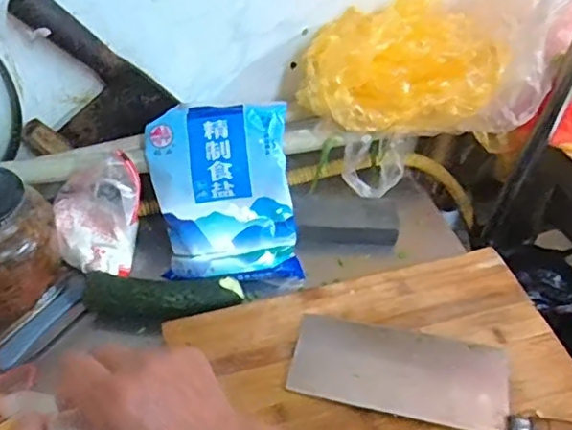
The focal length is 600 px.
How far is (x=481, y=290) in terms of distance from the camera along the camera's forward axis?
1.980 ft

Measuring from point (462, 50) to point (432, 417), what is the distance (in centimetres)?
34.1

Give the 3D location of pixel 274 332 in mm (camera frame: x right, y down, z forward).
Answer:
(-11, 111, 562)

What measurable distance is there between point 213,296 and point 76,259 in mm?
155

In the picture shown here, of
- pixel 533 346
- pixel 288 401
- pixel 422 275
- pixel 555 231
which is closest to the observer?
pixel 288 401

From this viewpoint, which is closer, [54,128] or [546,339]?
[546,339]

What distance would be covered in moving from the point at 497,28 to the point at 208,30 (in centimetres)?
29.4

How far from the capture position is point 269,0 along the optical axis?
0.627 metres

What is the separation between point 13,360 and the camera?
55.1 cm

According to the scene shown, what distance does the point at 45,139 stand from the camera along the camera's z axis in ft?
2.027

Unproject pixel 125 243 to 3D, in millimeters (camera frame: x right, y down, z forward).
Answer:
(-173, 30, 634)

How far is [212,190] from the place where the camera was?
0.609 meters

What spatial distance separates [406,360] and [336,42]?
318mm

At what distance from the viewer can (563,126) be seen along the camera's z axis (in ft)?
2.300

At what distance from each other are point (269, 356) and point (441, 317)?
0.170m

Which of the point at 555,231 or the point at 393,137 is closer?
the point at 393,137

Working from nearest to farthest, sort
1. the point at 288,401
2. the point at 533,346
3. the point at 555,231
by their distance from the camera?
the point at 288,401
the point at 533,346
the point at 555,231

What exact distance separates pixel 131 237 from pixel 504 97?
16.17 inches

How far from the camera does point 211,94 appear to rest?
665mm

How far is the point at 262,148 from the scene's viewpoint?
1.972ft

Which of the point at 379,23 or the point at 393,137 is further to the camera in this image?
the point at 393,137

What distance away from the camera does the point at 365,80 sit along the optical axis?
0.598 metres

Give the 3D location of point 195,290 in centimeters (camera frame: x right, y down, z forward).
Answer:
(-8.9, 7.5, 58.7)
